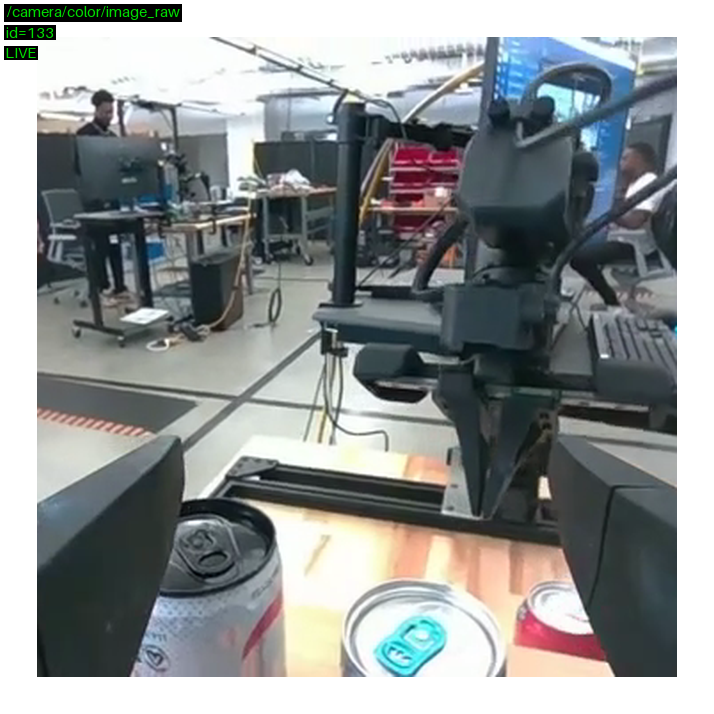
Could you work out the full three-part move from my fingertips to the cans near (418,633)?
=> Right by 2.5 centimeters / down by 8.9 centimeters / forward by 4.7 centimeters.
